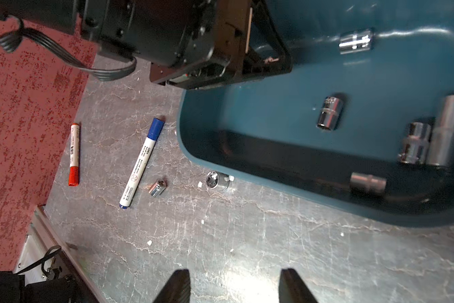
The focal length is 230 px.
Measured from the fingertips, the blue marker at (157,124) is 30.4cm away.
